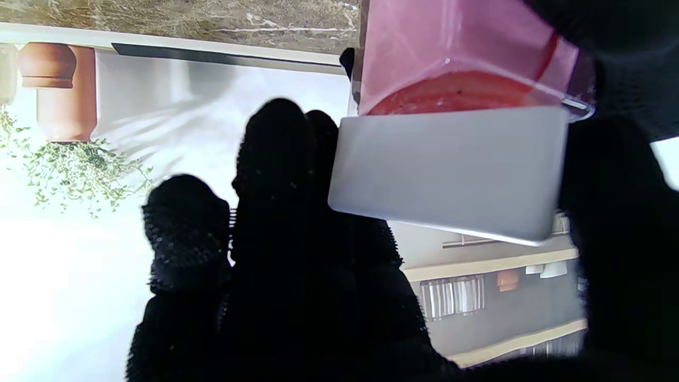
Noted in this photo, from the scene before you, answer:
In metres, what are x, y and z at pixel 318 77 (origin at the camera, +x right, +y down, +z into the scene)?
(-0.023, -0.232, 0.599)

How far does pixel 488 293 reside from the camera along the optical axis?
677 millimetres

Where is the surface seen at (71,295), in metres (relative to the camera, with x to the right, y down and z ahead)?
(-0.429, 0.176, 0.475)

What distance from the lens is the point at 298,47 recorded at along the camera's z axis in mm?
479

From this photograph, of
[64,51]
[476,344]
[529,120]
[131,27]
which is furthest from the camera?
[476,344]

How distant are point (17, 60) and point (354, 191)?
0.643 m

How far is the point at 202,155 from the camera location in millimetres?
534

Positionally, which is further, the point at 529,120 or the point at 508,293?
the point at 508,293

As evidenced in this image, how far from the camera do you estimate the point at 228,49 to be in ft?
1.597

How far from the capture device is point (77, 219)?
476 millimetres

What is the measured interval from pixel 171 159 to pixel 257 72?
22.9 centimetres

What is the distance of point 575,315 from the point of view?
757 millimetres

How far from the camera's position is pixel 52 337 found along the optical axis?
1.532 ft

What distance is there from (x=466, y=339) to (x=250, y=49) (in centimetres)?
74.7

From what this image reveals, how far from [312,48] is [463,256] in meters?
0.541

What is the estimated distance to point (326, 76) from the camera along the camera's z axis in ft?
1.984

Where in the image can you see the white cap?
(445, 170)

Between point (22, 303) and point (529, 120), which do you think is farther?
point (22, 303)
